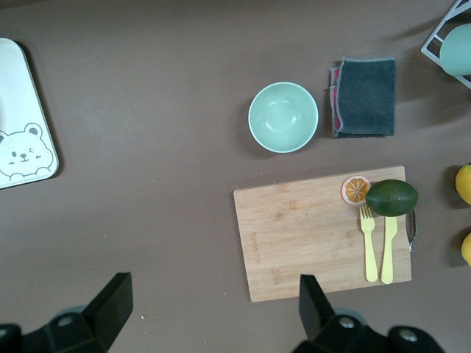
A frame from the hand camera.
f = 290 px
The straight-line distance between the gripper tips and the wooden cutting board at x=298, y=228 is 0.42 m.
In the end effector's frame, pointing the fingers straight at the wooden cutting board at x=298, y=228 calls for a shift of 0.13 m to the right and 0.09 m down.
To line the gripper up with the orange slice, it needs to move 0.24 m to the right.
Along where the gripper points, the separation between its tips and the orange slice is 0.38 m.
